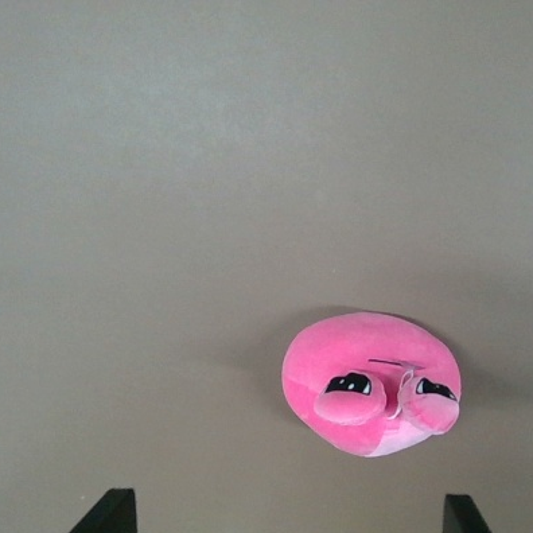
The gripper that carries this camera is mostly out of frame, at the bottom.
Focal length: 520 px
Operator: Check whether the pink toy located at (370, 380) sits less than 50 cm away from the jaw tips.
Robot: Yes.
